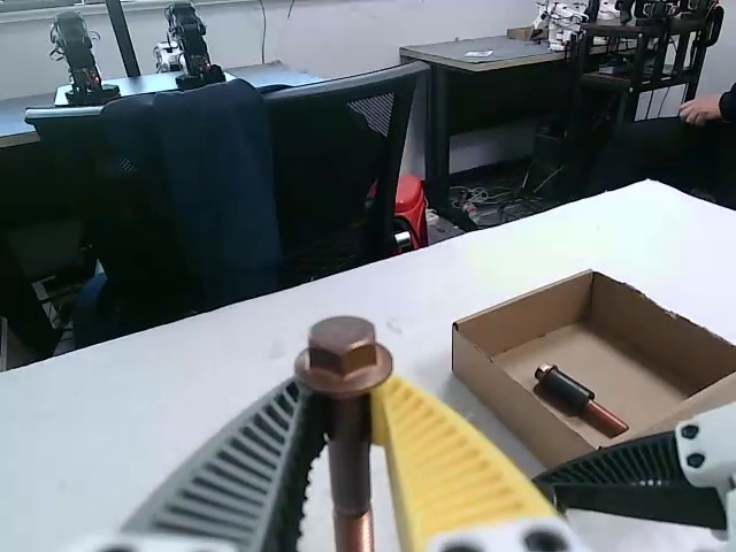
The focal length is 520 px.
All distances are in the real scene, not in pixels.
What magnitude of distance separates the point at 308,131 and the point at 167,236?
19.9 centimetres

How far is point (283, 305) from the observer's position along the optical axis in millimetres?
532

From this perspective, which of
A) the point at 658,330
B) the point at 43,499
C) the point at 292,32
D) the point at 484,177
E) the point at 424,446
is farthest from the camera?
the point at 484,177

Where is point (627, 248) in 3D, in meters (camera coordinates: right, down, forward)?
(0.287, -0.033, 0.578)

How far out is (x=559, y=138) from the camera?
2103mm

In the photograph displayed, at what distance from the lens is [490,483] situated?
8.5cm

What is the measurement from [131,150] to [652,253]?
550 mm

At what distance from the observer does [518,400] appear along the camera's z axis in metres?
0.35

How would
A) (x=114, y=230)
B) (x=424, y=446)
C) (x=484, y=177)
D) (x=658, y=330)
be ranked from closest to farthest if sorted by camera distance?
(x=424, y=446) → (x=658, y=330) → (x=114, y=230) → (x=484, y=177)

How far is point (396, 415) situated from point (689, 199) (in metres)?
0.72

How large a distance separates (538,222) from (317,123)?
0.30m

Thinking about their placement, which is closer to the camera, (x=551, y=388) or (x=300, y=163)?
(x=551, y=388)

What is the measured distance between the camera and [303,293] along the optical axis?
548 millimetres

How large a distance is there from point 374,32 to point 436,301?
74.44 inches

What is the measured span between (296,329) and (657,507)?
14.47 inches

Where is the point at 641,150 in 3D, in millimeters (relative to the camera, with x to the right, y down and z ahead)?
(820, -387, 1573)

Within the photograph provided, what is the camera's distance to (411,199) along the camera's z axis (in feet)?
4.72

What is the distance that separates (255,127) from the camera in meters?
0.53

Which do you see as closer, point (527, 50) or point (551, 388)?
point (551, 388)

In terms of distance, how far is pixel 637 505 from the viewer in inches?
6.67

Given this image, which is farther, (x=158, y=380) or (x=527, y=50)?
(x=527, y=50)

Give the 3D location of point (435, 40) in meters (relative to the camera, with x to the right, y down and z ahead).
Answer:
(0.280, -1.004, 2.202)

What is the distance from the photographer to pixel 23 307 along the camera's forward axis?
1.36 meters
